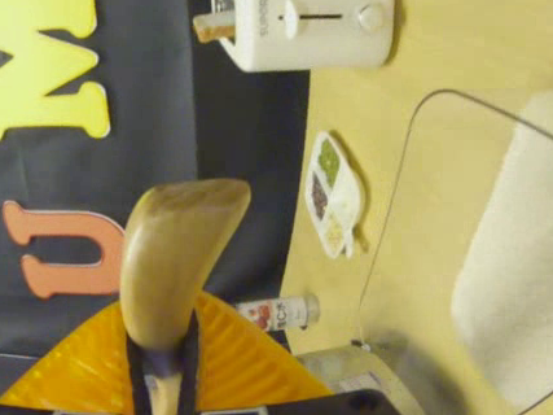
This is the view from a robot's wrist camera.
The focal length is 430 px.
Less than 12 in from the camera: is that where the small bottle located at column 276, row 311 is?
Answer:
Nope
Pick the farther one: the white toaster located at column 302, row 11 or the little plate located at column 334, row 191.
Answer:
The little plate is the farther one.
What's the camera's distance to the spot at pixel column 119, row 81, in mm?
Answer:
Somewhere near 663 mm.
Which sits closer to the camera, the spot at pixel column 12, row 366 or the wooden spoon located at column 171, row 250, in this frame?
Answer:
The nearer one is the wooden spoon located at column 171, row 250.
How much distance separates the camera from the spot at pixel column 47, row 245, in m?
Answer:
I'd say 0.830 m.
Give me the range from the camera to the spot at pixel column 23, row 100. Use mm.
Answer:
About 646 mm.
